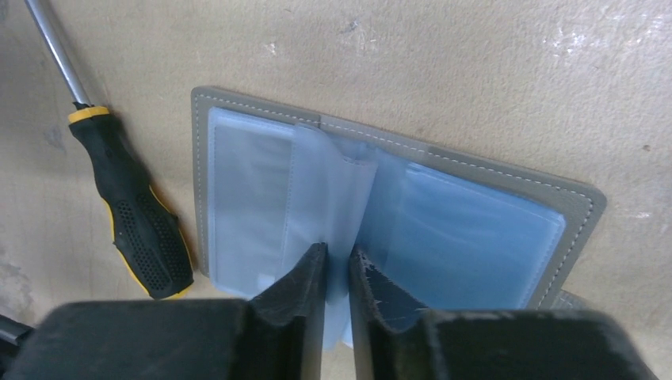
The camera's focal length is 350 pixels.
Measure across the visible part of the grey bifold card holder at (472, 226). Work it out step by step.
True size: about 16.5 cm
Edges: (195, 195), (556, 292)
Size in pixels = sqrt((556 - 195)^2 + (292 - 195)^2) = 374 px
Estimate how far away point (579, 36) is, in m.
0.100
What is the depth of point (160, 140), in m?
0.170
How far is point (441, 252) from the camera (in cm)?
13.3
